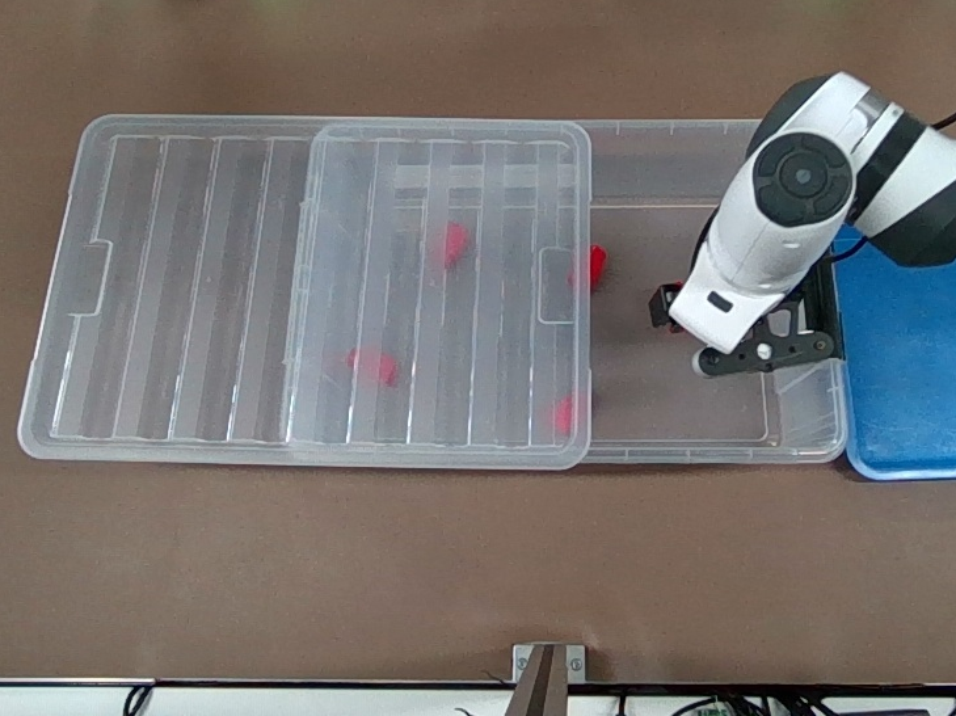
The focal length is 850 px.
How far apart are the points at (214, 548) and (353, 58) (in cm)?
69.6
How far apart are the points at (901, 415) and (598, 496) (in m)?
0.392
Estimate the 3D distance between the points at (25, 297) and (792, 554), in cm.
103.9
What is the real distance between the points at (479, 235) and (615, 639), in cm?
48.7
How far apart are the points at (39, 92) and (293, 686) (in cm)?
90.2
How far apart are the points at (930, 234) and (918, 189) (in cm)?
3.5
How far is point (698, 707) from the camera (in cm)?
96.3
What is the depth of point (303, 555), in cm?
101.3
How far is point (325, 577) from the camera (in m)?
1.006
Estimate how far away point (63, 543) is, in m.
1.025
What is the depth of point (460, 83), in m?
1.240
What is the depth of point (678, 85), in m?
1.231
